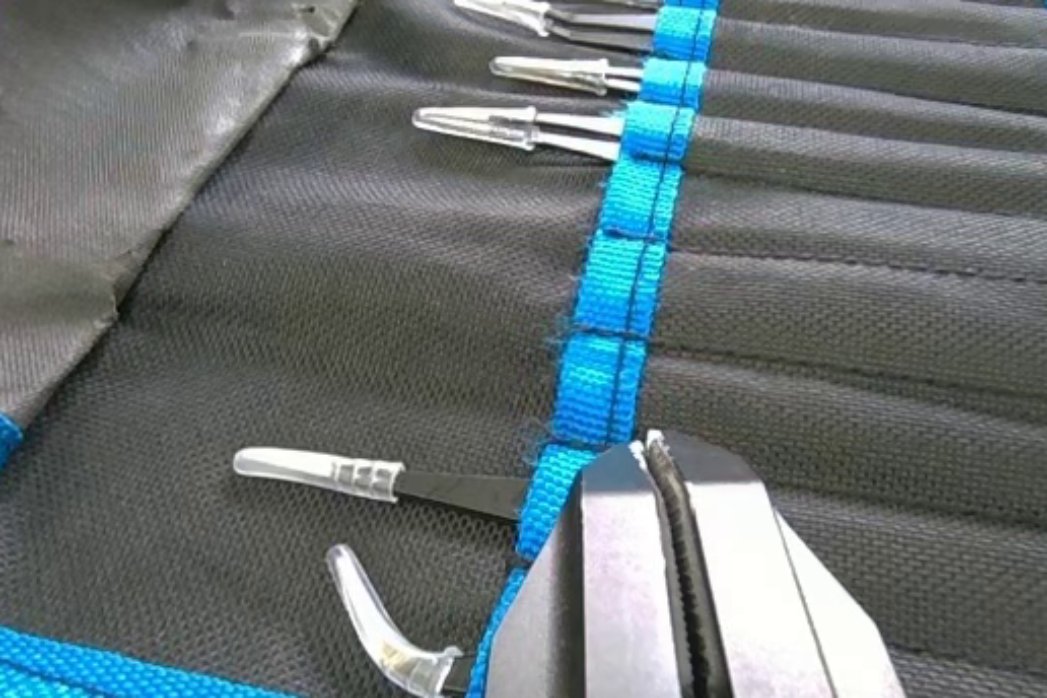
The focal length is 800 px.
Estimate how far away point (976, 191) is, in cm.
15.2
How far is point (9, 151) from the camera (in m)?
0.147
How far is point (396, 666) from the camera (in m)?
0.104
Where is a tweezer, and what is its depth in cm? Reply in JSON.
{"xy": [526, 126], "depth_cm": 16.4}
